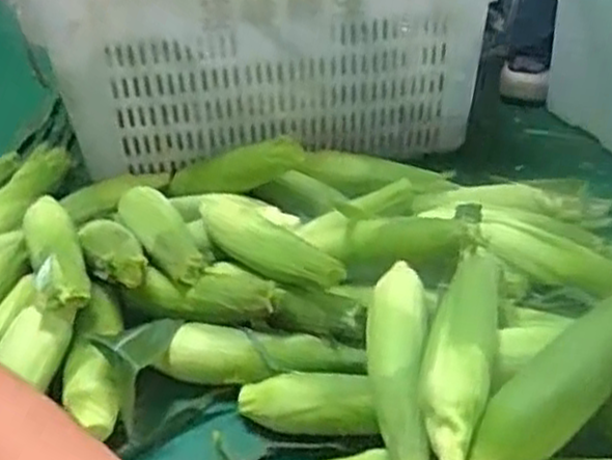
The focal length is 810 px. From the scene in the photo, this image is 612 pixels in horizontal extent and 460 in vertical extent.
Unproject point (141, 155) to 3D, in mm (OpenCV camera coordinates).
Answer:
(-214, -98, 1062)

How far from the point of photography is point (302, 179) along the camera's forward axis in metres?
1.011

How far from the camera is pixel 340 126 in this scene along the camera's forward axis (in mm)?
1084

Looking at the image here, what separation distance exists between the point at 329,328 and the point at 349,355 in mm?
33

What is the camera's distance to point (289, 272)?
80.2cm

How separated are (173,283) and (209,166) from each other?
0.245 meters

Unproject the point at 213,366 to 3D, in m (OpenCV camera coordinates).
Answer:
(-0.089, 0.131, 0.786)

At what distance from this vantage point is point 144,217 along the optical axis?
90.8cm

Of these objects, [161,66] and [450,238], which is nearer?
[450,238]

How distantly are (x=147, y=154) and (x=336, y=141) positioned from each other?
0.824ft

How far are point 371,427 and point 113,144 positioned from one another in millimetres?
542

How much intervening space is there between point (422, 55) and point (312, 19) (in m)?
0.155

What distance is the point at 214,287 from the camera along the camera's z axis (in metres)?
0.807

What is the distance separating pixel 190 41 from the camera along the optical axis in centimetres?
98.0

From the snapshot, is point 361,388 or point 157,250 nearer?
point 361,388

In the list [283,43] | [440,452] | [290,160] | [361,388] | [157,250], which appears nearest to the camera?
[440,452]

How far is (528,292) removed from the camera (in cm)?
79.3

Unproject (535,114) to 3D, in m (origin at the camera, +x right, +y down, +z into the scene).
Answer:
(0.369, -0.185, 1.277)

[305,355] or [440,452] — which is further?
[305,355]

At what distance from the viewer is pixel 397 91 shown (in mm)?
1059

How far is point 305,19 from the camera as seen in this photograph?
1.016 metres

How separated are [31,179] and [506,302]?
655mm

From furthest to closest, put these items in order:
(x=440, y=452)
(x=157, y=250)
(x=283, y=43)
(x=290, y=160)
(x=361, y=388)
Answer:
1. (x=283, y=43)
2. (x=290, y=160)
3. (x=157, y=250)
4. (x=361, y=388)
5. (x=440, y=452)
